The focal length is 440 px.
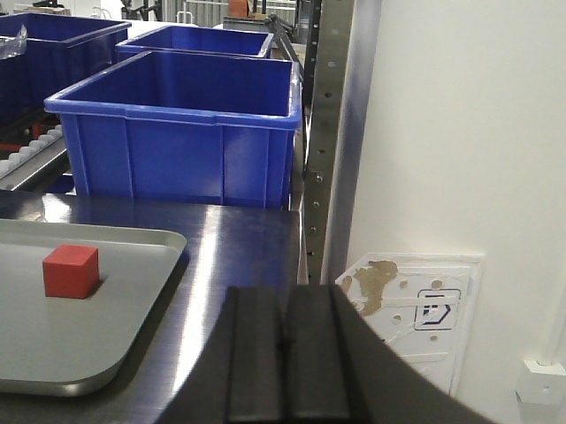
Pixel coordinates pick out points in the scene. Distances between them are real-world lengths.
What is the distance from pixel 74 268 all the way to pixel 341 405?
35.4 centimetres

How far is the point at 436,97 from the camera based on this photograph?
78.5 centimetres

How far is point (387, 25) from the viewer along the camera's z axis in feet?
2.43

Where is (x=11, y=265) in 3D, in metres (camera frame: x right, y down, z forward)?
(-0.266, 0.067, 0.430)

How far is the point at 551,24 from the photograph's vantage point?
742 mm

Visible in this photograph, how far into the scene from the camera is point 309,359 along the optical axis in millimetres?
84

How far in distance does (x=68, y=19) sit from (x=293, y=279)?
130.8 cm

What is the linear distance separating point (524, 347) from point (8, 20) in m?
1.60

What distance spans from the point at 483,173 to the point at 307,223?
35.1 cm

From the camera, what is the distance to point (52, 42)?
0.98 meters

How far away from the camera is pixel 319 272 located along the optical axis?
848mm

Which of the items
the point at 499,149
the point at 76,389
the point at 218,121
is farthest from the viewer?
the point at 499,149

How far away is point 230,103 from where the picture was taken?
1008 millimetres

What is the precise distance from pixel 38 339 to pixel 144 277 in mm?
110

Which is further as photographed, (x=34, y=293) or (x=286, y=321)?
(x=34, y=293)

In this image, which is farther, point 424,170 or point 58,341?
point 424,170

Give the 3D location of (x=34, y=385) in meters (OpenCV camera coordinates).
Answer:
(-0.156, 0.119, 0.276)

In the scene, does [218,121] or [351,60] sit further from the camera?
[351,60]

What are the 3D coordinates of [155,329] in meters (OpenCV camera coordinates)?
(-0.105, 0.108, 0.359)

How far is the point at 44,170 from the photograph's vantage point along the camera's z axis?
2.398 ft

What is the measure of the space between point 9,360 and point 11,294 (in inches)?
3.57

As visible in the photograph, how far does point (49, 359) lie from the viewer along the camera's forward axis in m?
0.31

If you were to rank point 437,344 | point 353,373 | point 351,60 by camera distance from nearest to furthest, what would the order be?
point 353,373, point 351,60, point 437,344
